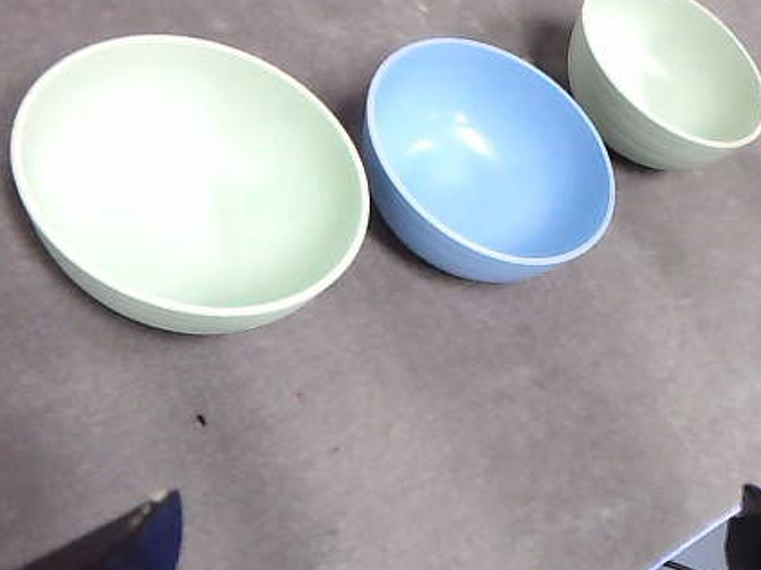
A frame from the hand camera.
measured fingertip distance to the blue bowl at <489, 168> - 35.9 centimeters
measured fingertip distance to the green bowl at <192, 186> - 30.0 centimeters
